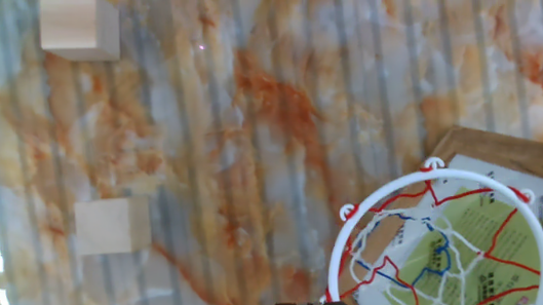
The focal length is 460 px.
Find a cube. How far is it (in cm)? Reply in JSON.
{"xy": [112, 220], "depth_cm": 50.3}
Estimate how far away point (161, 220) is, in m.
0.565
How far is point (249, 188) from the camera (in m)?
0.561
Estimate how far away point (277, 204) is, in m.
0.561
